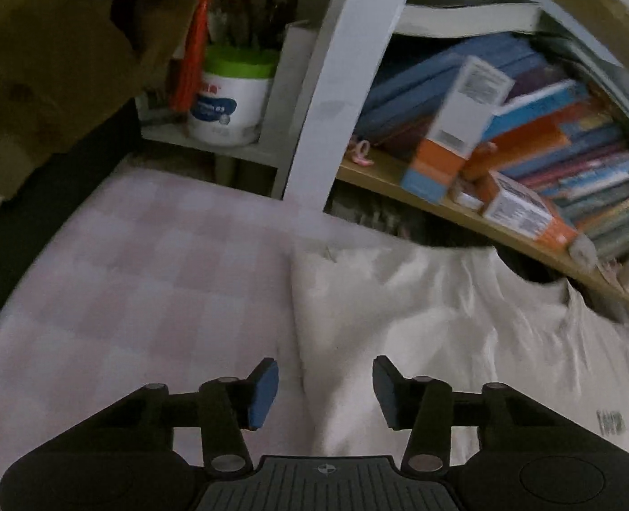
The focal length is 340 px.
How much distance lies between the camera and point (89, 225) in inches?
8.85

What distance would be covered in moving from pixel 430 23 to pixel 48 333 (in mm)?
362

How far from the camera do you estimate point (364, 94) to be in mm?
238

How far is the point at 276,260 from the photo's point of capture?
257 millimetres

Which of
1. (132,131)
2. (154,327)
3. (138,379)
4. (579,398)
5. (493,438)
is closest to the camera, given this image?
(493,438)

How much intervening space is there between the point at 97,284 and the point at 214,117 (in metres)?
0.206

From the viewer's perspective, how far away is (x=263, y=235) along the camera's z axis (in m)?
0.271

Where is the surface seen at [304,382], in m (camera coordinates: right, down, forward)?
(-0.006, 0.074, 0.189)

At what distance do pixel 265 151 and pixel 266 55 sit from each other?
0.110 metres

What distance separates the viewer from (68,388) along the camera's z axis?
142 millimetres

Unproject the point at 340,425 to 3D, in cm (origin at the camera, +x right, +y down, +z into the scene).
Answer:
(1.3, 9.0, 16.2)

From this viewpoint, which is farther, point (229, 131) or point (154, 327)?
point (229, 131)

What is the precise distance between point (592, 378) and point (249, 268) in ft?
1.234

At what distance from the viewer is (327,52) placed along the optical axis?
0.718 feet

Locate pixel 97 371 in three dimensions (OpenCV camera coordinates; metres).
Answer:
(-0.125, 0.063, 0.155)

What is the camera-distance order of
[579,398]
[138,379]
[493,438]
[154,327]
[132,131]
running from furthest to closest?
1. [132,131]
2. [579,398]
3. [154,327]
4. [138,379]
5. [493,438]

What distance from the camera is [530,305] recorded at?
1.005 ft

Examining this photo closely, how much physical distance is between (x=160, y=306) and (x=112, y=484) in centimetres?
16.6

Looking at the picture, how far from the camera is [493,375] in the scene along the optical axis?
227 millimetres

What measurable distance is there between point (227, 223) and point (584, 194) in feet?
1.527

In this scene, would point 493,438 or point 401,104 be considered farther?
point 401,104

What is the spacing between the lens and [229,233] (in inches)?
10.31
